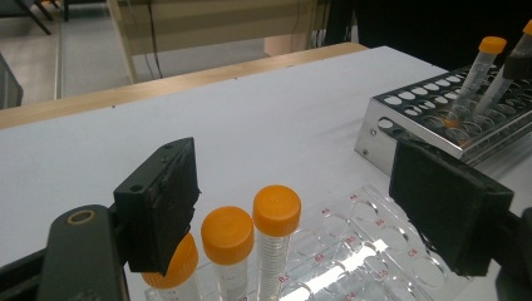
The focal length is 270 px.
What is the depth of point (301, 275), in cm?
14.5
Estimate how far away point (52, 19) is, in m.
3.067
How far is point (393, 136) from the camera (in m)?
0.285
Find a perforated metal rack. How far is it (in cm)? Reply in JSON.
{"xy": [413, 112], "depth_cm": 27.6}
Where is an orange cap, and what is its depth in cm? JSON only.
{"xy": [276, 203], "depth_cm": 11.4}
